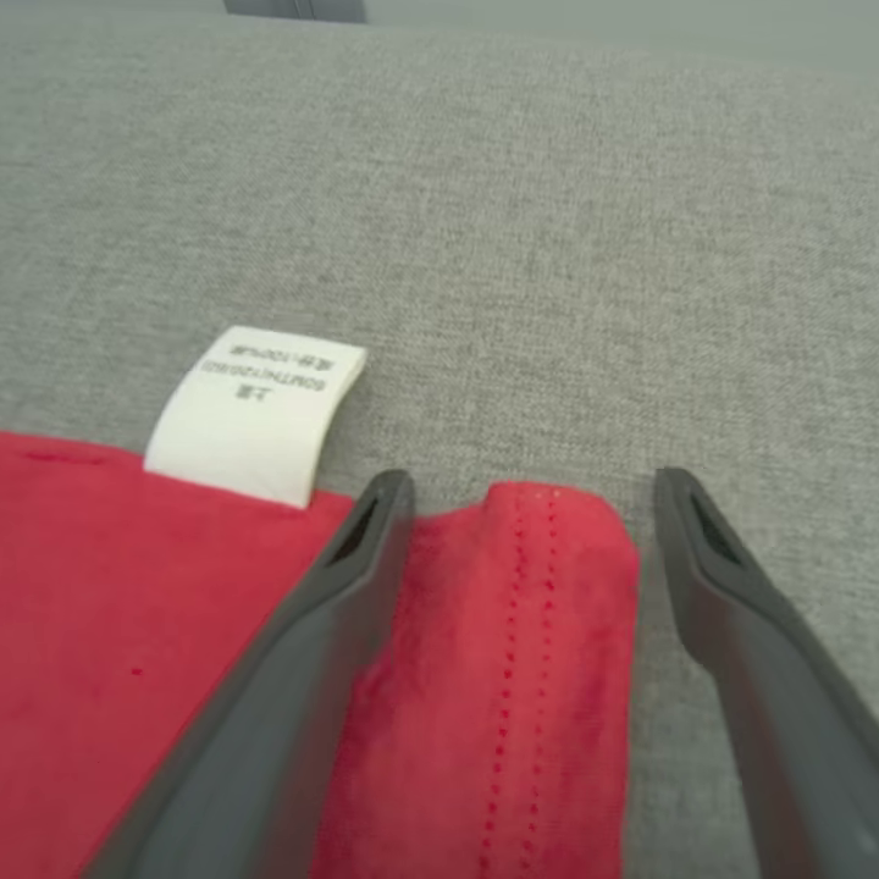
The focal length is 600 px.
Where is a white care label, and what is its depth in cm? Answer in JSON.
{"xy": [256, 416], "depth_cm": 9.7}
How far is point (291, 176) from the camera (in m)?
0.140
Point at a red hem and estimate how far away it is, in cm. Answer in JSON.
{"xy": [519, 635], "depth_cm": 8.6}
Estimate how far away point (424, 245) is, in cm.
13.1
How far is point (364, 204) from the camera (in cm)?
13.6
